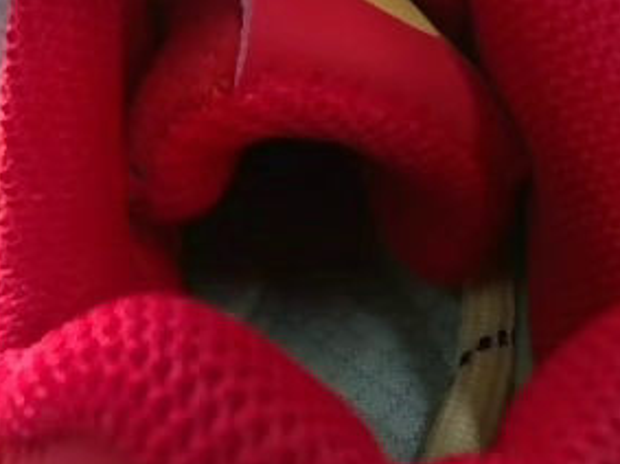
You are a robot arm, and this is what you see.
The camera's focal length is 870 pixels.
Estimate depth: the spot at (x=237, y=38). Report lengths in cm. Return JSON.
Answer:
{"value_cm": 5.9}
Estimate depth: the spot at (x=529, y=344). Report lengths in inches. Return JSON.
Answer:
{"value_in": 2.7}
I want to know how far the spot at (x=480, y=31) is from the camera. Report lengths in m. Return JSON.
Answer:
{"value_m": 0.065}
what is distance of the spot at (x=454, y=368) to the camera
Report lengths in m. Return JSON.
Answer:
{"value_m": 0.073}
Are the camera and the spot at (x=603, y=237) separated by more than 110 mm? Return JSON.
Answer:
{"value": false}
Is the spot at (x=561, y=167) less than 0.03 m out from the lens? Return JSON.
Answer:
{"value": false}
